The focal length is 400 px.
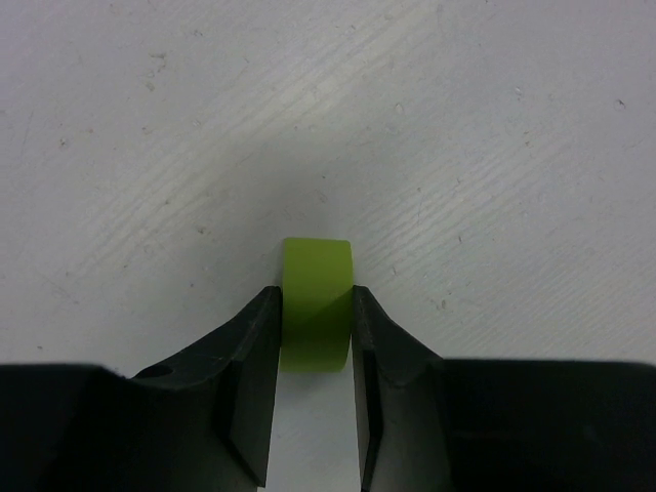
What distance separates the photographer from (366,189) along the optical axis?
0.148 meters

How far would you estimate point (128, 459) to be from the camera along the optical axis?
4.3 centimetres

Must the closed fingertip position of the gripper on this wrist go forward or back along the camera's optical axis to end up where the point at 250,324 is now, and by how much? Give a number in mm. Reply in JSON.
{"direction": "back", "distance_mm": 45}

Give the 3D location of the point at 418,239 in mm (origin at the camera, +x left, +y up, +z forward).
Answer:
(-32, 4, 154)

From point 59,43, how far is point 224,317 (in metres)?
0.106

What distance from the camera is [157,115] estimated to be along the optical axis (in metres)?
0.134

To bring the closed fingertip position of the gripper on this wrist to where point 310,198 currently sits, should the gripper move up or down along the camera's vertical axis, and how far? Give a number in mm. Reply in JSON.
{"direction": "up", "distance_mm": 43}

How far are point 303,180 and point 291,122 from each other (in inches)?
0.81

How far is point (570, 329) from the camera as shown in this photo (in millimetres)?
172

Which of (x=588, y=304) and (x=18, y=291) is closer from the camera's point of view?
(x=18, y=291)

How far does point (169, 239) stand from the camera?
5.65 inches

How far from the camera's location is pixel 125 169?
13.7 cm

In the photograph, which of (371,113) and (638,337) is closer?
(371,113)

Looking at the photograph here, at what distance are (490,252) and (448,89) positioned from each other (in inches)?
2.54

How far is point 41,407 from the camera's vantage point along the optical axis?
0.032 metres

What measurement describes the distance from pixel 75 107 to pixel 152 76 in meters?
0.027

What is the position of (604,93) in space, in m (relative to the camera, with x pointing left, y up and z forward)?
(-0.102, 0.059, 0.150)

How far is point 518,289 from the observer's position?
164mm

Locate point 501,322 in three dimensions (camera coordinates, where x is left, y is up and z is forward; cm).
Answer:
(-7.0, -3.1, 16.7)

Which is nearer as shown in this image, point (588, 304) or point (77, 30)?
point (77, 30)

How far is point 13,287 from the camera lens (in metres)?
0.141

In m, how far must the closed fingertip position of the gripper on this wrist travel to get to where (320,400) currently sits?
0.042

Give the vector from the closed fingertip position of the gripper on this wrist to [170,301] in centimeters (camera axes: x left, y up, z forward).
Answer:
(5.3, 0.5, 0.1)

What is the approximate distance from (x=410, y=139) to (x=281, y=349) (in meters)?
0.088
